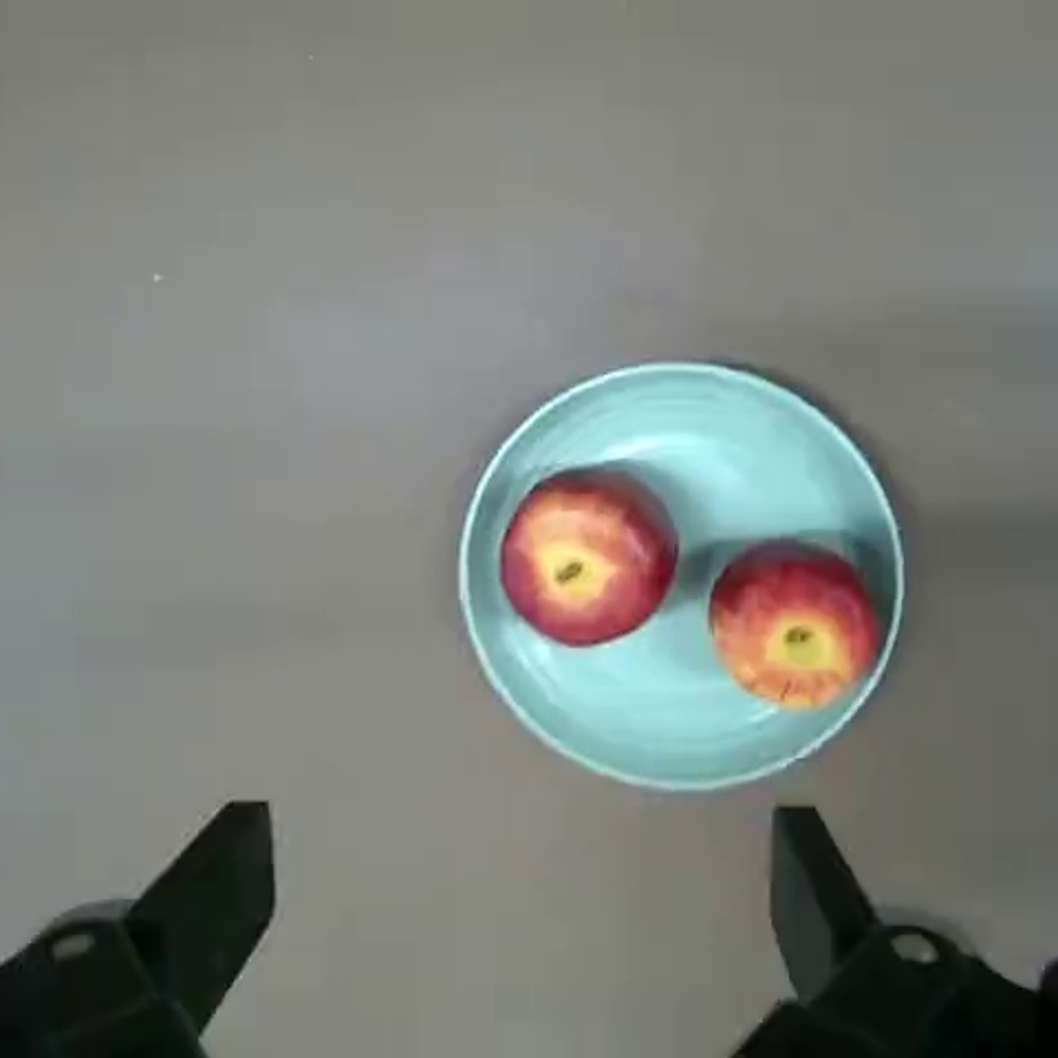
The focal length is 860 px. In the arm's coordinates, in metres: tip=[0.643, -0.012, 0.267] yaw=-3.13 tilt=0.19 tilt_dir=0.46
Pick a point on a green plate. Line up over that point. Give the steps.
Green plate: at (748, 463)
Where the gripper would land: (643, 568)
Gap right in the picture ≈ 0.041 m
Gap up in the picture ≈ 0.036 m
Picture right, in the arm's axes = (cos(yaw), sin(yaw)) = (cos(-3.13), sin(-3.13)) = (-1.000, -0.012)
Picture up, in the arm's axes = (-sin(yaw), cos(yaw)) = (0.012, -1.000)
Move = gap right × picture right + gap up × picture up = 0.041 × (-1.000, -0.012) + 0.036 × (0.012, -1.000) = (-0.041, -0.036) m
Target = tip + move = (0.643, -0.012) + (-0.041, -0.036) = (0.602, -0.048) m
Distance to move = √((-0.041)² + (-0.036)²) = 0.055 m
Already lined up (within 0.02 m)? 0.055 ≥ 0.02, so no
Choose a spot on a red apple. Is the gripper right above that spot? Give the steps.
Red apple: at (591, 538)
Where the gripper would land: (643, 568)
Gap right in the picture ≈ -0.020 m
Gap up in the picture ≈ 0.011 m
Picture right, in the arm's axes = (cos(yaw), sin(yaw)) = (cos(-3.13), sin(-3.13)) = (-1.000, -0.012)
Picture up, in the arm's axes = (-sin(yaw), cos(yaw)) = (0.012, -1.000)
Move = gap right × picture right + gap up × picture up = -0.020 × (-1.000, -0.012) + 0.011 × (0.012, -1.000) = (0.020, -0.011) m
Target = tip + move = (0.643, -0.012) + (0.020, -0.011) = (0.663, -0.023) m
Distance to move = √(0.020² + (-0.011)²) = 0.023 m
Lined up (within 0.02 m)? 0.023 ≥ 0.02, so no
